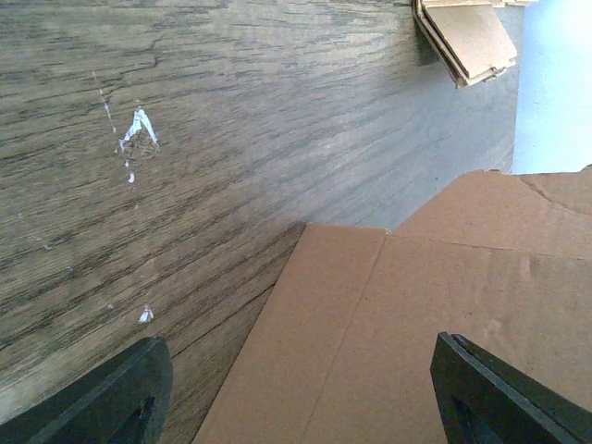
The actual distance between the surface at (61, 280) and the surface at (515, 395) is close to 11.4 centimeters.
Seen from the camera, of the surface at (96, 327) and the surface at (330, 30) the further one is the surface at (330, 30).
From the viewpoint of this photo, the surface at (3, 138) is 8.8 centimeters away.
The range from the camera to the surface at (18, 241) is 9.3 centimeters.
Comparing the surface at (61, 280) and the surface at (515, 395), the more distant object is the surface at (61, 280).
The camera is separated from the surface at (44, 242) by 9.8 centimeters.
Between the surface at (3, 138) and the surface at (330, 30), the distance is 15.0 centimeters.
